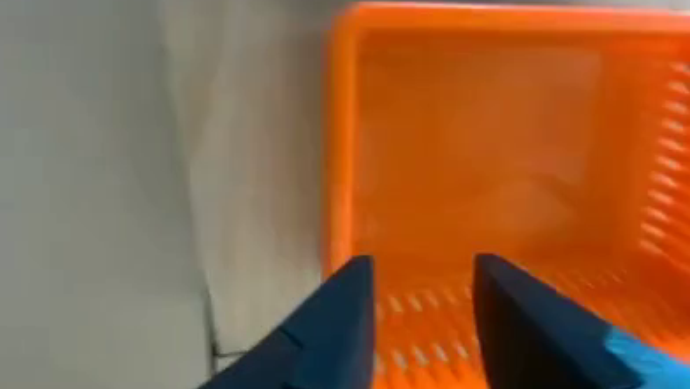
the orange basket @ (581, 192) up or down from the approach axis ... down
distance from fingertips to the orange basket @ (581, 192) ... 17.4 cm
